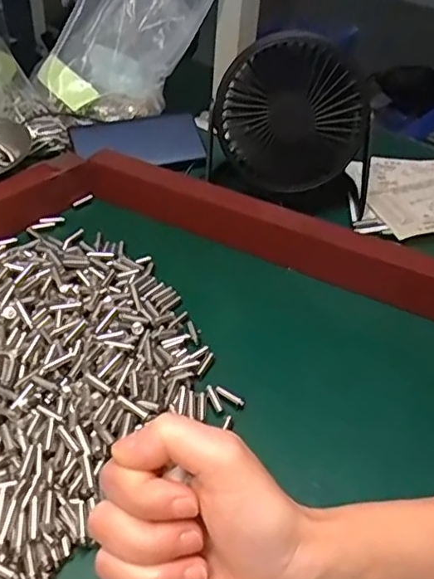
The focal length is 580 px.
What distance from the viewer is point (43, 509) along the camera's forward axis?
0.287 meters

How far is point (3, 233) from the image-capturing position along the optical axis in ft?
1.570

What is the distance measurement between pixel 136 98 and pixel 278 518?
0.514 metres

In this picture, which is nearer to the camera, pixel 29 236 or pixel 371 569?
pixel 371 569

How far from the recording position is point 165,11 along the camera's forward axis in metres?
0.593

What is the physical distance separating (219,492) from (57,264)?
270mm

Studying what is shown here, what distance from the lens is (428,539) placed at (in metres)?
0.235

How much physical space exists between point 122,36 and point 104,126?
0.104 m

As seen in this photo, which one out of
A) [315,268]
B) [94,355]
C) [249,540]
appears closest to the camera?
[249,540]

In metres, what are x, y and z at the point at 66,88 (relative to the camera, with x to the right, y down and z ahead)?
(-0.151, -0.202, 0.585)

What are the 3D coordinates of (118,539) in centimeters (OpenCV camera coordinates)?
(-3.9, 9.8, 22.6)

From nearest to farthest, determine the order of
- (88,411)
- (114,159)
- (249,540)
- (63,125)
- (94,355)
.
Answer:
1. (249,540)
2. (88,411)
3. (94,355)
4. (114,159)
5. (63,125)

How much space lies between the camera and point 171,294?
430mm

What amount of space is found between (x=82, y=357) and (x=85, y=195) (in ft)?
0.699

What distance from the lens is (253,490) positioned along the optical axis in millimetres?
216

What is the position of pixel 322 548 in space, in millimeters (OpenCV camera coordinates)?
(41, 100, 221)

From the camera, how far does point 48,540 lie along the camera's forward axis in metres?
0.282

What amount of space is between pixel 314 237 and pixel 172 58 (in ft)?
0.900

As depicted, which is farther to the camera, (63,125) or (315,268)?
(63,125)

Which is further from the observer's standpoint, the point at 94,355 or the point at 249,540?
the point at 94,355

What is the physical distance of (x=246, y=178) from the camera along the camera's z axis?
51.8cm

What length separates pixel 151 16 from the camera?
60.3 centimetres

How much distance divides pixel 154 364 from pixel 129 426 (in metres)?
0.051
